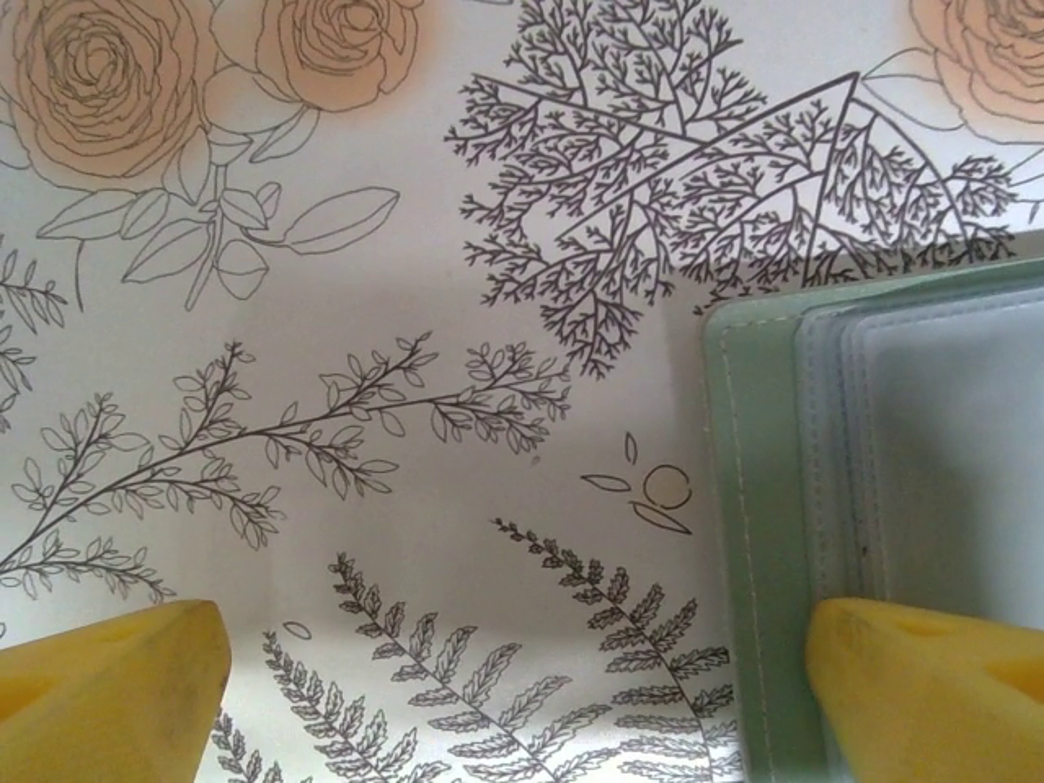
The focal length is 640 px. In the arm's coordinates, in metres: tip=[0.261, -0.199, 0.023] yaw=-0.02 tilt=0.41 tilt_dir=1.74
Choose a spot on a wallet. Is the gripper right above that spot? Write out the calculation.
Wallet: pixel (875, 408)
Spot straight below the gripper: (544, 597)
Gap right in the image ≈ 0.047 m
Gap up in the image ≈ 0.031 m
Image right, in the arm's axes = (cos(yaw), sin(yaw)) = (cos(-0.02), sin(-0.02)) = (1.000, -0.020)
Image up, in the arm's axes = (-sin(yaw), cos(yaw)) = (0.020, 1.000)
Move = gap right · image right + gap up · image up = 0.047 · (1.000, -0.020) + 0.031 · (0.020, 1.000) = (0.048, 0.030) m
Goal = tip + move = (0.261, -0.199) + (0.048, 0.030) = (0.309, -0.169) m
Length of the move = √(0.048² + 0.030²) = 0.057 m
Lined up (within 0.02 m)? 0.057 ≥ 0.02, so no
